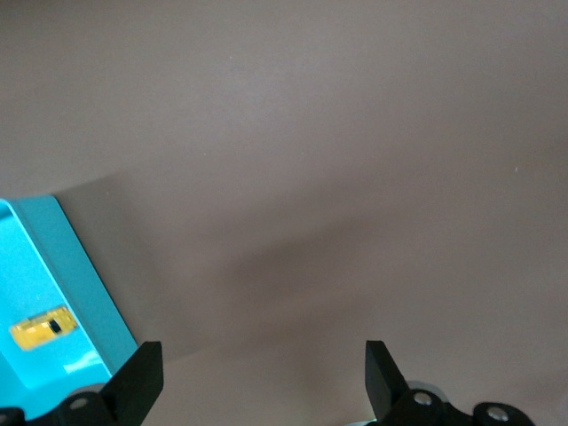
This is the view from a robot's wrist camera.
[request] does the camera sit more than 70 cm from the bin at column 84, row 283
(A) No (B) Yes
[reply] (A) No
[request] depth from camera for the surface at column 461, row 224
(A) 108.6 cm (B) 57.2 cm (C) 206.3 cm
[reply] (B) 57.2 cm
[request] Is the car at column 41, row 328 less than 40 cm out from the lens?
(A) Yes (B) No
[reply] (B) No
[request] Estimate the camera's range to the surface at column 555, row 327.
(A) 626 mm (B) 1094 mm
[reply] (A) 626 mm
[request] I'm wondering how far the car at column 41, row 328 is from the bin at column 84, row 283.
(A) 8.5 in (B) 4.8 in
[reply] (B) 4.8 in
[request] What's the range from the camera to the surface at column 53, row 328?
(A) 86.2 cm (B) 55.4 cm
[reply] (B) 55.4 cm
